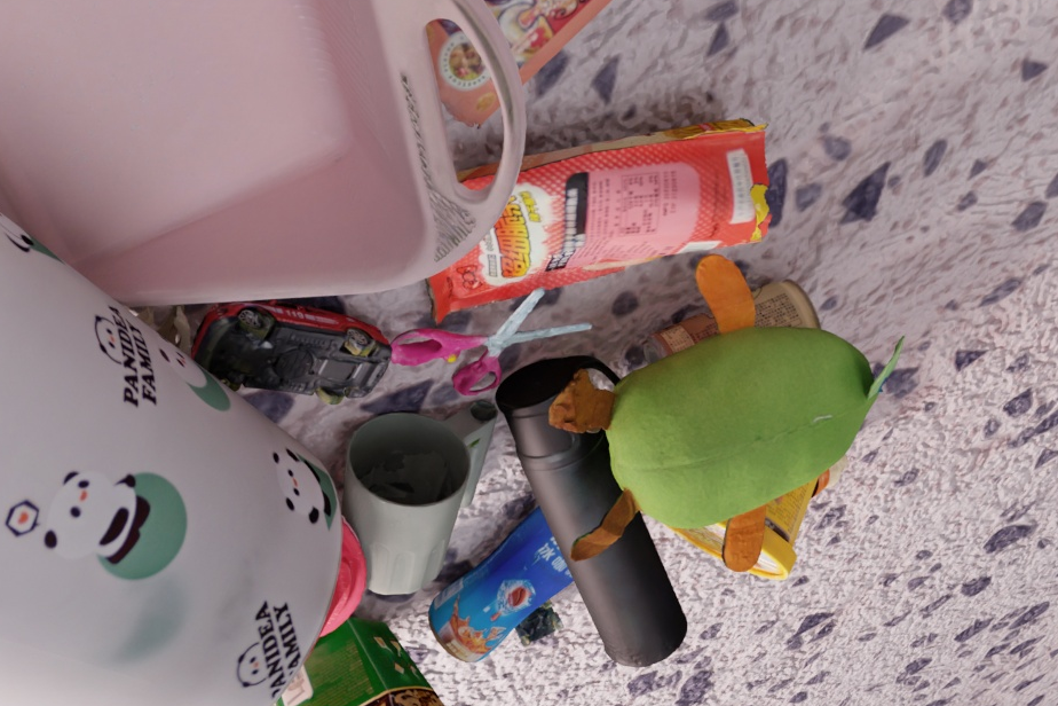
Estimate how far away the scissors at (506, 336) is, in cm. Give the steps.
Edge pixels: (390, 359), (591, 326)
Actual span across the line of sight ≈ 13.1 cm
Span in the image = √((591 − 390)² + (359 − 326)²) = 204 px
Focal length ≈ 1050 px
Distance = focal length × actual span ÷ span in the image = 1050 × 13.1 ÷ 204 = 67.4 cm
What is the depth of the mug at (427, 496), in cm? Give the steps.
Edge pixels: (470, 402), (410, 594)
Actual span across the line of sight ≈ 14.2 cm
Span in the image = √((470 − 410)² + (594 − 402)²) = 201 px
Distance = focal length × actual span ÷ span in the image = 1050 × 14.2 ÷ 201 = 74.2 cm
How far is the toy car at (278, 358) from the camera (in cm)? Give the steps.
Edge pixels: (193, 336), (390, 365)
Actual span across the line of sight ≈ 11.7 cm
Span in the image = √((390 − 193)² + (365 − 336)²) = 199 px
Distance = focal length × actual span ÷ span in the image = 1050 × 11.7 ÷ 199 = 61.7 cm
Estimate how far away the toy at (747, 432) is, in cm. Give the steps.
Edge pixels: (734, 264), (573, 560)
Actual span across the line of sight ≈ 22.2 cm
Span in the image = √((734 − 573)² + (560 − 264)²) = 337 px
Distance = focal length × actual span ÷ span in the image = 1050 × 22.2 ÷ 337 = 69.2 cm
